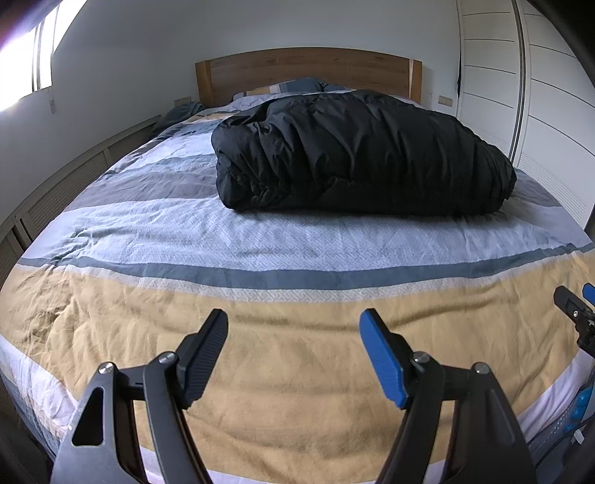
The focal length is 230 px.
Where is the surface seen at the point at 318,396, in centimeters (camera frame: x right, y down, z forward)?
(1.8, 10.6, 14.2)

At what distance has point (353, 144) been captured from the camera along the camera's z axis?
0.25 metres

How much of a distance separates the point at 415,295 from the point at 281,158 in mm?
210

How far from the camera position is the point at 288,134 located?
255mm

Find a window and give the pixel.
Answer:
[41,56]

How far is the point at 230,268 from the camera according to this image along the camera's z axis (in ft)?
0.79

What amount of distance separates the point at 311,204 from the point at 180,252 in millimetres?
178

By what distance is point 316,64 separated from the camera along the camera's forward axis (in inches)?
53.41

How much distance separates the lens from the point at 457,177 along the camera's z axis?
0.832 ft

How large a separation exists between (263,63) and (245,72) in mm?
164

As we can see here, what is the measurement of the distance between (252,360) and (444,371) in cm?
14.3

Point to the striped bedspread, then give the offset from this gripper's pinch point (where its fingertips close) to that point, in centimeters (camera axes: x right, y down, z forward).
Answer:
(298,372), offset (0.3, 5.8, 2.7)

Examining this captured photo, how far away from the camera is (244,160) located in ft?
0.85

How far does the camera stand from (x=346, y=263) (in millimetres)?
240

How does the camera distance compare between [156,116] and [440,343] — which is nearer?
[440,343]

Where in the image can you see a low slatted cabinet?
(67, 186)

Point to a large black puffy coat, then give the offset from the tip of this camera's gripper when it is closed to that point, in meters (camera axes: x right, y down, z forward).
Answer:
(357,156), offset (0.075, -0.145, 0.117)

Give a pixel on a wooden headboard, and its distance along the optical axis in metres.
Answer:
(309,71), 1.395 metres

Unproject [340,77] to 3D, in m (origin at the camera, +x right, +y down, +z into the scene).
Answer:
(0.366, -1.370, 1.415)

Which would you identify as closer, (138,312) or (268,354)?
(268,354)

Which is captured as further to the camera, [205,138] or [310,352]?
[205,138]

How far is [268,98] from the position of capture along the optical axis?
1301mm
